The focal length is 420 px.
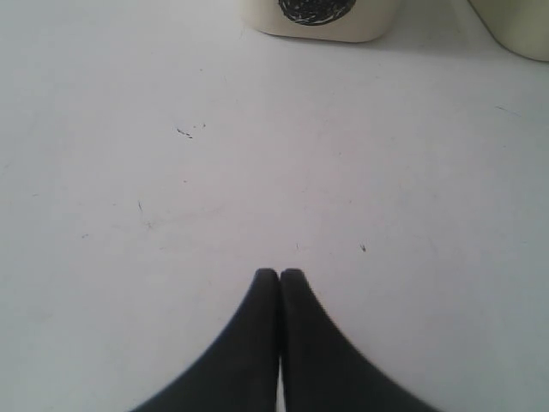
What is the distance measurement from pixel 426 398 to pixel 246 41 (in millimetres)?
322

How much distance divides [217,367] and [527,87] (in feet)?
1.39

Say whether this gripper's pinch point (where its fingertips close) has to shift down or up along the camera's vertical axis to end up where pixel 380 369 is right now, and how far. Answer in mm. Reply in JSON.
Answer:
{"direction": "down", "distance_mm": 57}

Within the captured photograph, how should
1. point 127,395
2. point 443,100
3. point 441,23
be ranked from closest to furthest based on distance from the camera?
point 127,395 < point 443,100 < point 441,23

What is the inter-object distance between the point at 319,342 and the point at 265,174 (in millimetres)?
210

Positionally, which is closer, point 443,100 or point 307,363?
point 307,363

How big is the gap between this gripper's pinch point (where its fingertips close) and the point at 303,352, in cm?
4.4

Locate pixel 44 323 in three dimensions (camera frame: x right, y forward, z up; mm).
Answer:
(-110, 205, -65)

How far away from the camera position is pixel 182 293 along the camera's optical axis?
22.2cm

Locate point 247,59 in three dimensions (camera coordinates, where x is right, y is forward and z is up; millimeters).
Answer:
(-23, 378, 114)

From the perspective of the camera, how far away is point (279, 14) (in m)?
0.38

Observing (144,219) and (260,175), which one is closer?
(144,219)

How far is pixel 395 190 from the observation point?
0.29 metres

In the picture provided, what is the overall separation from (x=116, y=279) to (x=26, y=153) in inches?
4.64

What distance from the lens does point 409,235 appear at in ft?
0.86

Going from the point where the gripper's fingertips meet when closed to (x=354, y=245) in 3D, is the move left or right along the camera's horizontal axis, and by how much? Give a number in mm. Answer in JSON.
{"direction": "right", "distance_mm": 48}

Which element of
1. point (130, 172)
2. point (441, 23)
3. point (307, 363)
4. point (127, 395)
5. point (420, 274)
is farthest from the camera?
point (441, 23)

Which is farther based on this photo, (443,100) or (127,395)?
(443,100)

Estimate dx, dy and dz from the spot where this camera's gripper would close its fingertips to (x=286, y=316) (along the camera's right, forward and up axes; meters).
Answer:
(0.001, -0.030, 0.004)

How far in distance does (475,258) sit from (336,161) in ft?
0.35

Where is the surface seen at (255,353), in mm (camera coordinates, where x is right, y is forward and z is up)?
(-3, 76, -30)

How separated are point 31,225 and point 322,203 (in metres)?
0.17

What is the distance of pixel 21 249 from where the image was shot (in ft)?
0.76

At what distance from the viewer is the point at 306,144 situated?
0.31 metres

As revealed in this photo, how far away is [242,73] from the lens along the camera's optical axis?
0.36 metres

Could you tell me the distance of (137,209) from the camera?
10.07 inches

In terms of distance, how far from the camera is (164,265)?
23.2 centimetres
